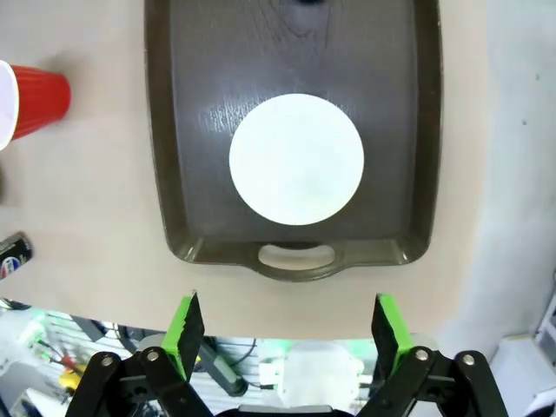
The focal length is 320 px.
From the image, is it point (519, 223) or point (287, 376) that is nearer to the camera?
point (287, 376)

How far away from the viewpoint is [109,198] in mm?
351

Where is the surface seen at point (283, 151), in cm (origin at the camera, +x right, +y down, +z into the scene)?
(0.1, -5.3, 26.1)

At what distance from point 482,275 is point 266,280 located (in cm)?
143.1

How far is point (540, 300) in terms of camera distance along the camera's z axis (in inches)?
54.22

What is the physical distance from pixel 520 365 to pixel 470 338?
37.6 cm

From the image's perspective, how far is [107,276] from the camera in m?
0.394

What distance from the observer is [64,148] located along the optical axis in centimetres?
33.2

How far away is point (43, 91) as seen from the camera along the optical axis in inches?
9.86

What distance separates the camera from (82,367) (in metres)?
0.685

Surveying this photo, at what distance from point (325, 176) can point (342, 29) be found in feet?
0.485

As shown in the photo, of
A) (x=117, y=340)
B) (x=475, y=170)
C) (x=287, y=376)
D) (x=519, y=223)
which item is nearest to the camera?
(x=475, y=170)

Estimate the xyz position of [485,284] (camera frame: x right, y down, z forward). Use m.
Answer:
(1.041, 0.355, 1.361)

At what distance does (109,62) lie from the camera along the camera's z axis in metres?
0.292

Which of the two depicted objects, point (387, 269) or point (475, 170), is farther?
point (387, 269)

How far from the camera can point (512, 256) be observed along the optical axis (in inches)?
51.01

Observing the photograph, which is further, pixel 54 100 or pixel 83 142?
pixel 83 142

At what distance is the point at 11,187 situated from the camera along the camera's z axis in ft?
1.175

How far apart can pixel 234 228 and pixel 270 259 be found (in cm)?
5.4

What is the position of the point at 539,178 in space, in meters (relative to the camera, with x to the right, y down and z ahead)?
(1.222, -0.175, 1.134)

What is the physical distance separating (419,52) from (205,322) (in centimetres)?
41.6

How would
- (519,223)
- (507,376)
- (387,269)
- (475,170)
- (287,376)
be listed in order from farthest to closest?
(507,376), (519,223), (287,376), (387,269), (475,170)

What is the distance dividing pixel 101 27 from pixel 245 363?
0.652 metres
